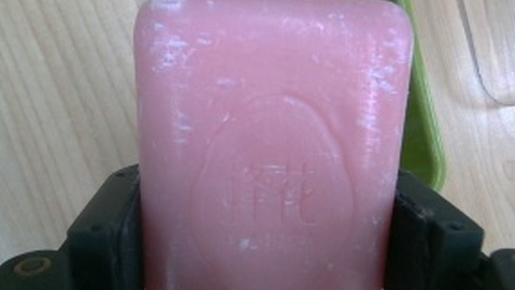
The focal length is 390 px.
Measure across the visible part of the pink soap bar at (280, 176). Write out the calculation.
Physical span: about 4.6 cm
Endpoints: (141, 176), (395, 176)
Apparent span = 395 - 141 = 254 px
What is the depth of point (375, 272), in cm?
7.4
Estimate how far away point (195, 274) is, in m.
0.073
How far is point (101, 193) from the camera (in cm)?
7.7
